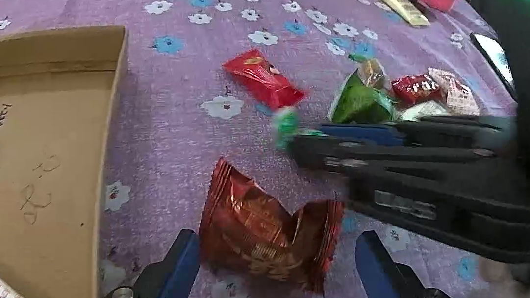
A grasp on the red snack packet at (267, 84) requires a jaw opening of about 2.5 cm.
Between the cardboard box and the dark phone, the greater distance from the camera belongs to the dark phone.
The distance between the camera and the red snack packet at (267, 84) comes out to 20.4 cm.
